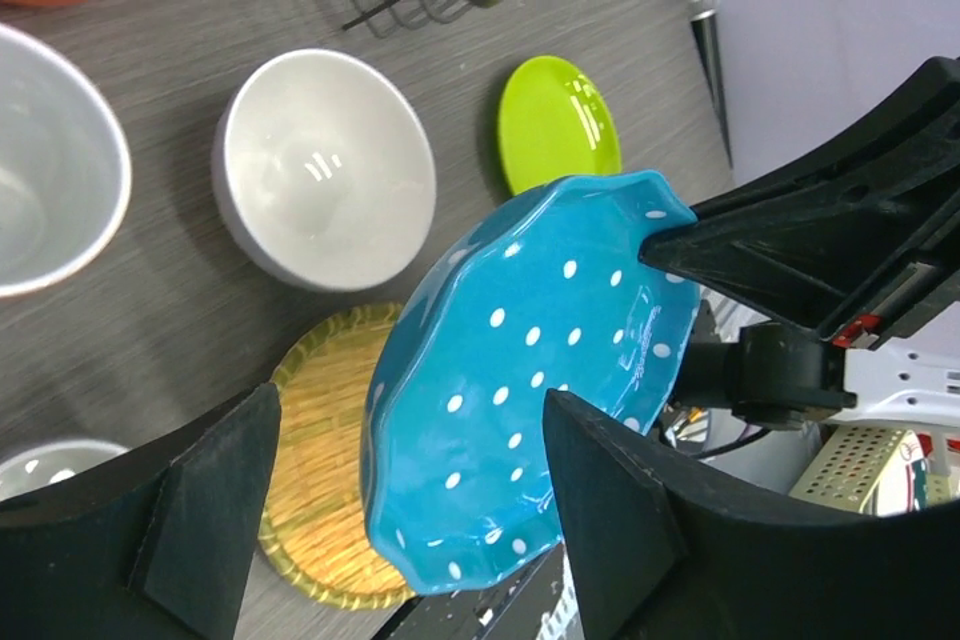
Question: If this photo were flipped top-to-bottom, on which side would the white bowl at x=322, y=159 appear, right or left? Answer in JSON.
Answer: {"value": "left"}

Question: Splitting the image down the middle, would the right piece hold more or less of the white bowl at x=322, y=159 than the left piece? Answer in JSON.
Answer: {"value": "less"}

